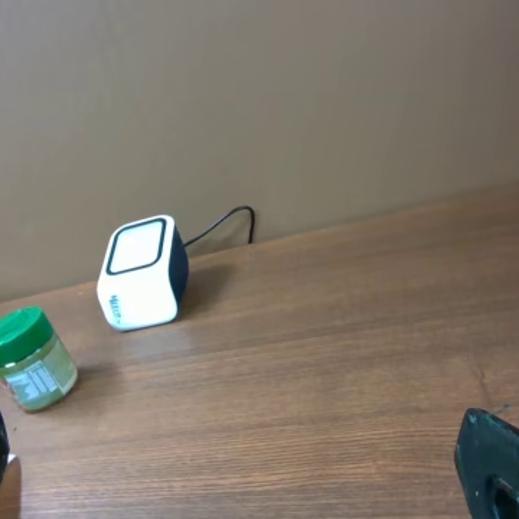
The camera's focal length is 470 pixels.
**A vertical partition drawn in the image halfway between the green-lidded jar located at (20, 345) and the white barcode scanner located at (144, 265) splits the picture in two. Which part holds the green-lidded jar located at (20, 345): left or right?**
Left.

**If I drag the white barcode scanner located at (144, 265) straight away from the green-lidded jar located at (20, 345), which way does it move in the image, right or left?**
Right.

